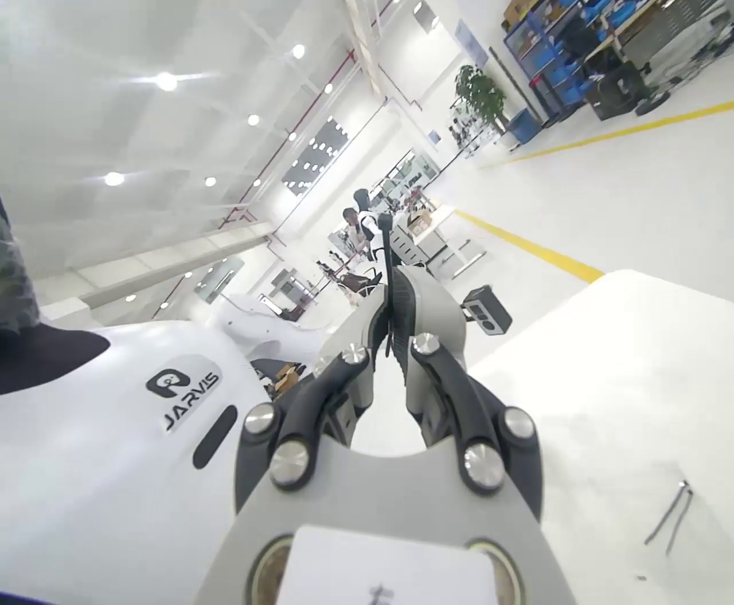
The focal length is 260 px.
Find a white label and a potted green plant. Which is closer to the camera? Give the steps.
White label: at (332, 566), depth ≈ 4.4 cm
Potted green plant: at (477, 89), depth ≈ 454.6 cm
Depths: 4.4 < 454.6
Closer to the camera: white label
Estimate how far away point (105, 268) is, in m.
4.48
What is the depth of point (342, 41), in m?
5.79
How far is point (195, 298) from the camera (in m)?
6.32
